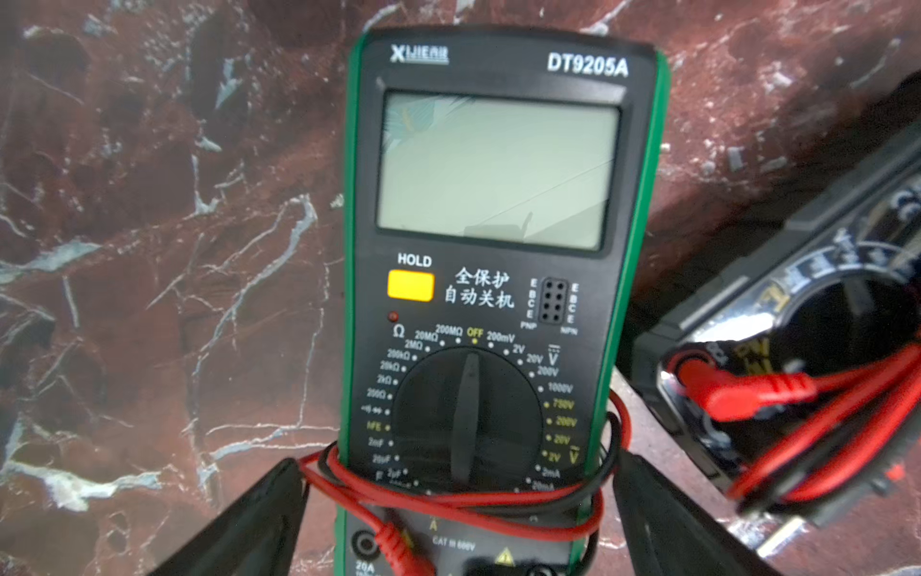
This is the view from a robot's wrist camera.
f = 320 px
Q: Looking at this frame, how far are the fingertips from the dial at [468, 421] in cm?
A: 1.6 centimetres
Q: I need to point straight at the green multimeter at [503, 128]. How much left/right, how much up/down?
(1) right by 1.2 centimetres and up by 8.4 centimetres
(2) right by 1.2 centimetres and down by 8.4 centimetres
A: 1
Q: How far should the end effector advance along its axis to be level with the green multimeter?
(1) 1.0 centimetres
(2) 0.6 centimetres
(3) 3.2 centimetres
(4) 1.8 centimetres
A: 3
